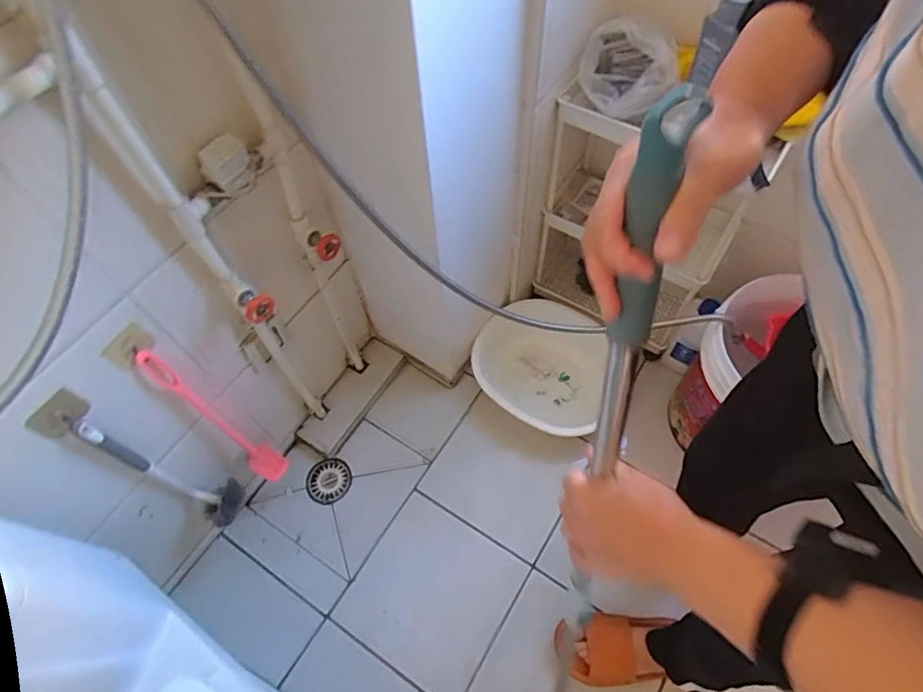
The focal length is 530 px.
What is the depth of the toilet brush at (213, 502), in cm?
87.0
